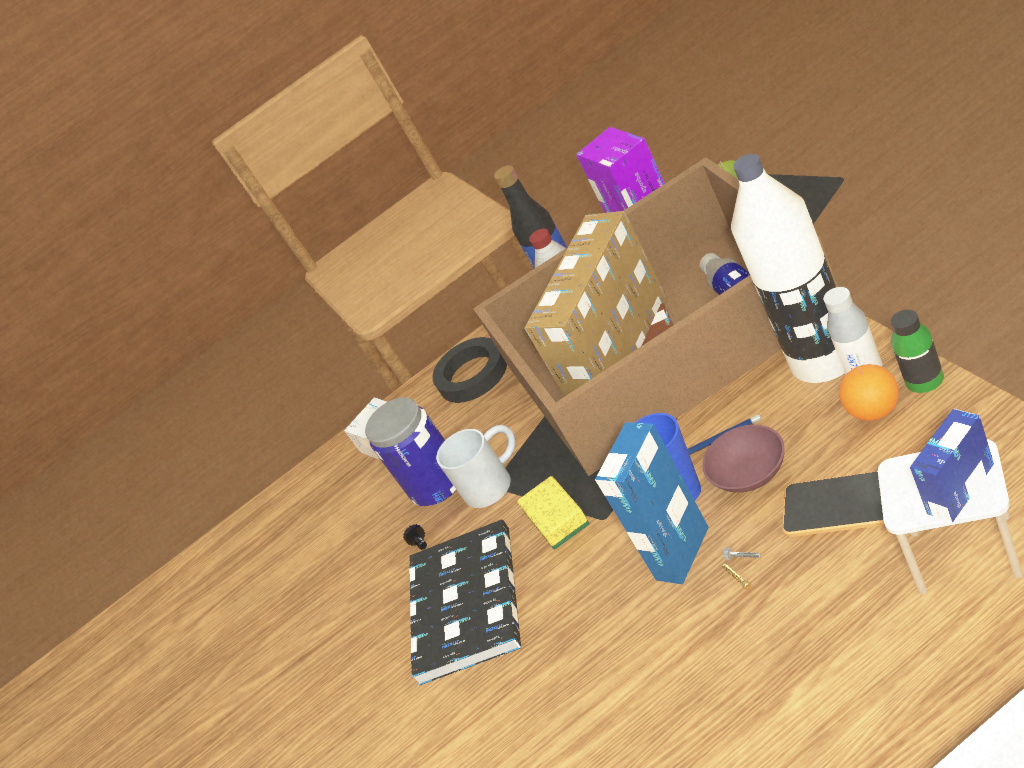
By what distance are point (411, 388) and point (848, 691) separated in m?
0.898

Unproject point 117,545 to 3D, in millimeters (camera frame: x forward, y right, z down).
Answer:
(3360, -1064, 435)

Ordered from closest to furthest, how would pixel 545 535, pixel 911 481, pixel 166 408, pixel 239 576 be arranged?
1. pixel 911 481
2. pixel 545 535
3. pixel 239 576
4. pixel 166 408

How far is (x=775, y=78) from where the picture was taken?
357.4 cm

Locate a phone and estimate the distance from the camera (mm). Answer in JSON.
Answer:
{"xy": [832, 505], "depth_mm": 1387}

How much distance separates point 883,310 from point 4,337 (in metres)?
2.447

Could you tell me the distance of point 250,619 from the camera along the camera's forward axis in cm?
170.0

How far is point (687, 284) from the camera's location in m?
1.795

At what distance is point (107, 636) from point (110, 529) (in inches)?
66.88

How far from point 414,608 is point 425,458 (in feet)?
0.675

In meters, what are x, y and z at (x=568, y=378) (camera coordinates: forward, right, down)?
(1.638, 0.074, -0.007)

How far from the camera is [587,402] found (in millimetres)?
1547

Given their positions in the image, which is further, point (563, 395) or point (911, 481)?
point (563, 395)

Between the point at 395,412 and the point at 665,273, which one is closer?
the point at 395,412

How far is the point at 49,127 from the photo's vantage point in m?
3.429

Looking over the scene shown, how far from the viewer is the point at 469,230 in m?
2.788

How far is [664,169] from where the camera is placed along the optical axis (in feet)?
11.453

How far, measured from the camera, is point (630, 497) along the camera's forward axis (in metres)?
1.320

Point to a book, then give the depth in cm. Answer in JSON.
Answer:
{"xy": [462, 603], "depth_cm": 151.7}
